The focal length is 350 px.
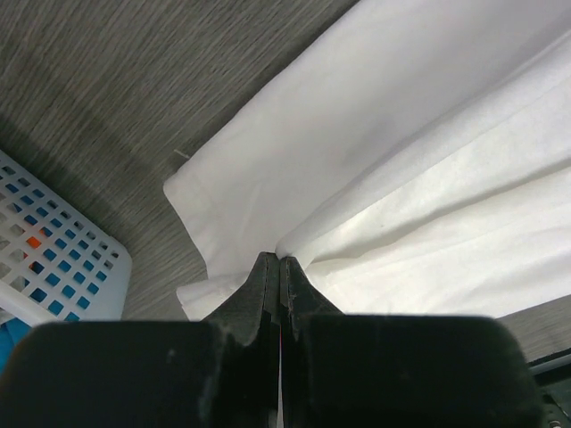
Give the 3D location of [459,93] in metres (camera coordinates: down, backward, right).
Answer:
(-0.069, -0.195, 0.097)

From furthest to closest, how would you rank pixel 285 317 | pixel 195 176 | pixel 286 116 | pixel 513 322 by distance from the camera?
pixel 513 322 > pixel 195 176 > pixel 286 116 > pixel 285 317

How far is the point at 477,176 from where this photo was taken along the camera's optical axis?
0.223 m

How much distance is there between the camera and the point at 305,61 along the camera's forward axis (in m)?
0.195

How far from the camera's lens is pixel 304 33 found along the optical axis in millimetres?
188

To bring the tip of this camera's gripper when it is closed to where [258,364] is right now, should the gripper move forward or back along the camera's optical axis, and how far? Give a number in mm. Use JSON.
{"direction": "back", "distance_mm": 101}

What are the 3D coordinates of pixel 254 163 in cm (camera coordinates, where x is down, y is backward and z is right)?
(-3.4, -22.7, -2.0)

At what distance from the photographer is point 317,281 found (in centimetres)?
26.3

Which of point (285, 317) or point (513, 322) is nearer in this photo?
point (285, 317)

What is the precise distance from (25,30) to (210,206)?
145mm

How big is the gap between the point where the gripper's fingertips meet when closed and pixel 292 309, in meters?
0.065

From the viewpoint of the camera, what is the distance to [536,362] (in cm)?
31.5

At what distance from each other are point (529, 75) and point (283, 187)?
15.0 cm

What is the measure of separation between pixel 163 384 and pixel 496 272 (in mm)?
288

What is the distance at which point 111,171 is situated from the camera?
0.791ft

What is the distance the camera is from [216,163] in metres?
0.229

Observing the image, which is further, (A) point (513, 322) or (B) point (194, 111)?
(A) point (513, 322)

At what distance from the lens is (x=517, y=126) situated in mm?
204

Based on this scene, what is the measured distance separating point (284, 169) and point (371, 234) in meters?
0.078

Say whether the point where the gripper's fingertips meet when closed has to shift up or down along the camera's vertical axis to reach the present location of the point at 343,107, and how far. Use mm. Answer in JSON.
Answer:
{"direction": "up", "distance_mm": 82}

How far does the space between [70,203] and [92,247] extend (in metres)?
0.048

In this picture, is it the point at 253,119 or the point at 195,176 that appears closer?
the point at 253,119

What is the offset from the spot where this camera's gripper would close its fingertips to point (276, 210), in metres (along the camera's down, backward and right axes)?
(-0.022, -0.089, -0.004)

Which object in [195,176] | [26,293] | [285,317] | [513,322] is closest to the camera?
[285,317]

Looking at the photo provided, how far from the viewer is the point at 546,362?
0.315 m

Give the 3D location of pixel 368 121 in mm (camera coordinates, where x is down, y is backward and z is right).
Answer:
(-56, -209, 49)

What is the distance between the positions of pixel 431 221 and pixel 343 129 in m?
0.092
